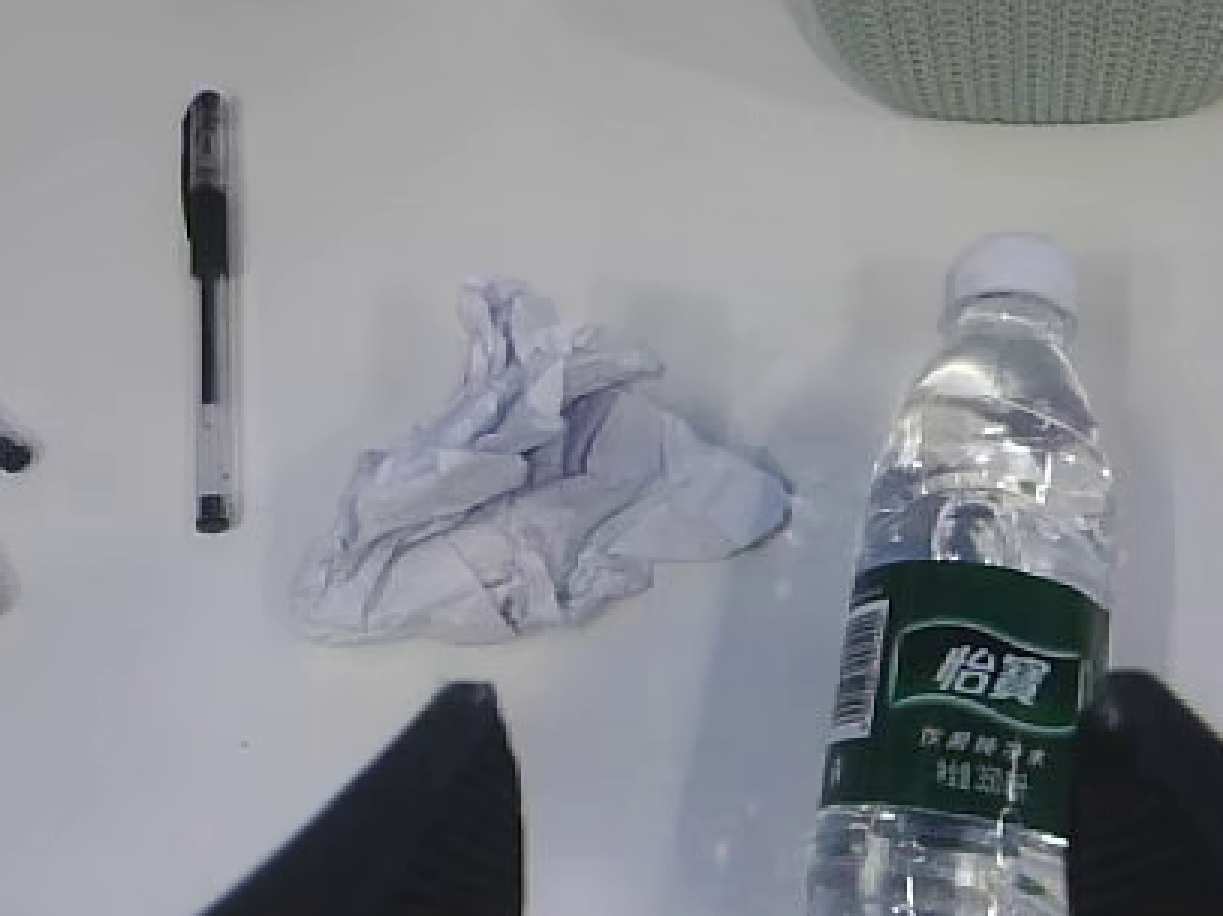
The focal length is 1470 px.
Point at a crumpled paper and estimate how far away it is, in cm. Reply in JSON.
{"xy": [537, 513], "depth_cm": 37.6}
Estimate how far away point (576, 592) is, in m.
0.384
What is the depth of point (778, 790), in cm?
36.5
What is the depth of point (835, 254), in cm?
42.8
